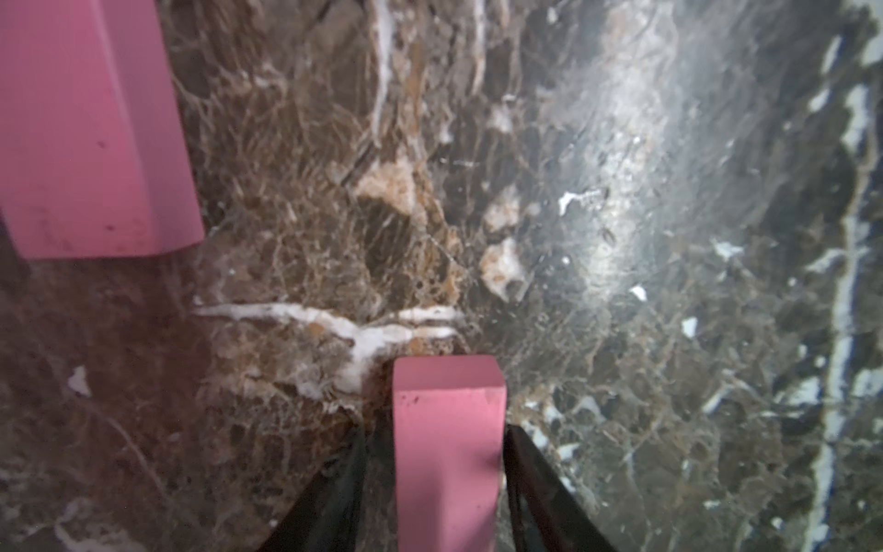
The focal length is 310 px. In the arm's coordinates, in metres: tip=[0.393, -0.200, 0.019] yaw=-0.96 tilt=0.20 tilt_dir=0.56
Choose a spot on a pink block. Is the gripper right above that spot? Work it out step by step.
Pink block: at (449, 392)
Spot straight below the gripper: (434, 442)
Gap right in the picture ~ 0.003 m
Gap up in the picture ~ 0.027 m
Picture right, in the arm's axes = (cos(yaw), sin(yaw)) = (cos(-0.96), sin(-0.96)) = (0.574, -0.819)
Picture up, in the arm's axes = (-sin(yaw), cos(yaw)) = (0.819, 0.574)
Move = gap right * picture right + gap up * picture up = 0.003 * (0.574, -0.819) + 0.027 * (0.819, 0.574) = (0.024, 0.013) m
New position = tip + move = (0.393, -0.200) + (0.024, 0.013) = (0.417, -0.187) m
Distance to move = sqrt(0.024**2 + 0.013**2) = 0.027 m
Lined up (within 0.02 m)? 0.027 >= 0.02, so no
